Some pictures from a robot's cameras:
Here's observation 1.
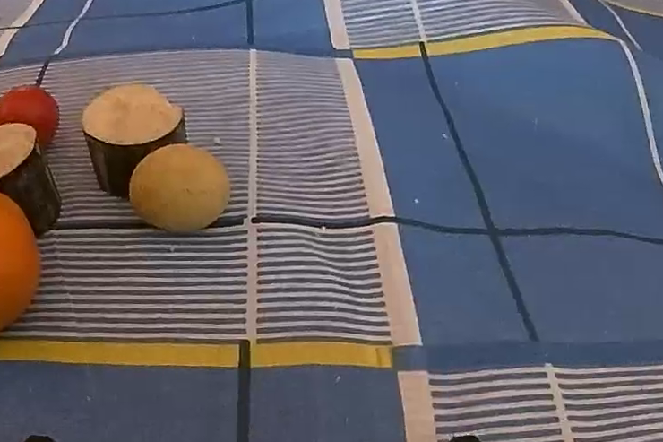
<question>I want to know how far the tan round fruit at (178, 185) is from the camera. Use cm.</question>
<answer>15.1 centimeters</answer>
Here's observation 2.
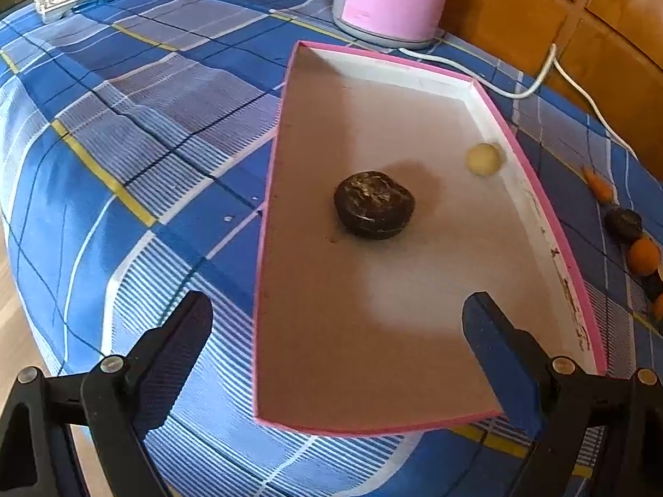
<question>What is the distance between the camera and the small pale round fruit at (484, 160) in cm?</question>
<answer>23.8 centimeters</answer>
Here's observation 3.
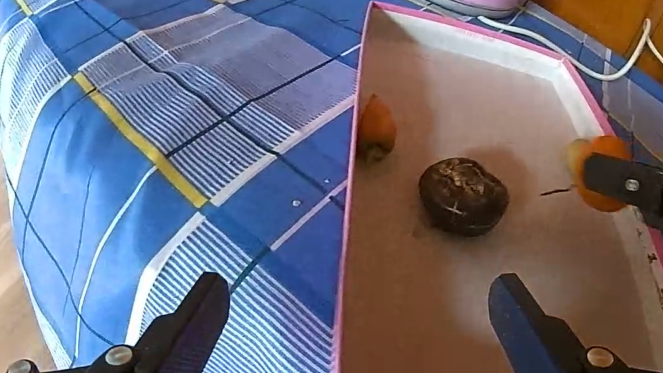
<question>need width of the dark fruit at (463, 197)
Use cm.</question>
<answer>4.4 centimeters</answer>
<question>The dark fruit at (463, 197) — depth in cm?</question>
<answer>17.3 centimeters</answer>
